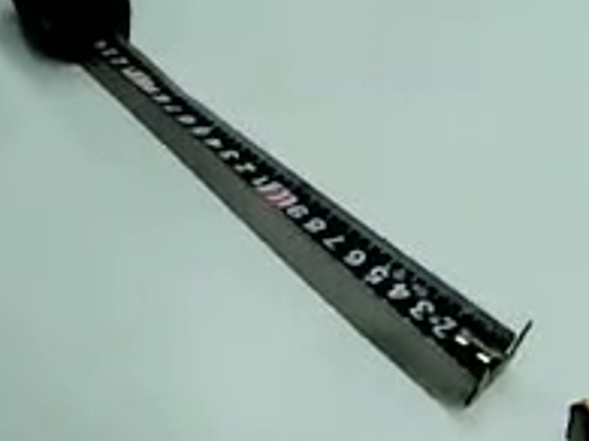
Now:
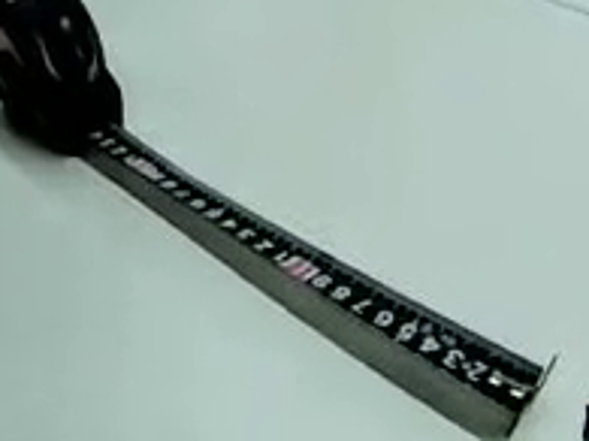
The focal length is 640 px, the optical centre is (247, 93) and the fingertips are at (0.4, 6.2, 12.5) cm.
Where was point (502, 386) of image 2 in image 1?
[469, 347]
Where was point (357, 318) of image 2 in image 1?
[328, 254]
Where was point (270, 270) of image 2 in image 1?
[248, 194]
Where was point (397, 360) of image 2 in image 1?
[364, 306]
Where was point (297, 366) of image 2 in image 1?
[268, 302]
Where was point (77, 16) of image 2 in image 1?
out of view
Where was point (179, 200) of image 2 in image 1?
[170, 115]
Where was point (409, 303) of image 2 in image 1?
[384, 245]
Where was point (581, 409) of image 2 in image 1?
[564, 405]
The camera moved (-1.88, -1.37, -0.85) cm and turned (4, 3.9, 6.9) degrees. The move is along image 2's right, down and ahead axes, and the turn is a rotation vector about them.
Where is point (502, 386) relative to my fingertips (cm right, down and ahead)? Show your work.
Match in image 1: (469, 347)
Lens distortion: too large to triangulate
Depth: about 18.2 cm
Right of the camera: about 8.3 cm
Down from the camera: about 9.6 cm
From the fingertips = (right, down, depth) - fingertips = (8.3, 9.6, 18.2) - (0.4, 6.2, 12.5) = (7.9, 3.4, 5.7) cm
Would closing now pinch that exact spot? no
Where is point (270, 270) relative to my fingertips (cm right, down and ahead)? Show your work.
Match in image 1: (248, 194)
Lens distortion: small
Corrected for the turn = (248, 194) rotated by (-4, -3.9, -6.9) degrees = (219, 242)
Shift in x = 219 - 270 = -51 px
Pixels from centre = 219 - 247 = -28 px
Depth = (focal length * move right - pixels from centre * move ahead) / shift = (640 * (-1.88) - (-28) * (-0.85)) / (-51) = (-1203.2 - 23.8) / (-51) = -1227 / (-51) = 24.1 cm
Right of the camera: about 0.9 cm
Down from the camera: about 6.9 cm
From the fingertips = (right, down, depth) - fingertips = (0.9, 6.9, 24.1) - (0.4, 6.2, 12.5) = (0.5, 0.7, 11.6) cm
Would closing now pinch that exact spot? no
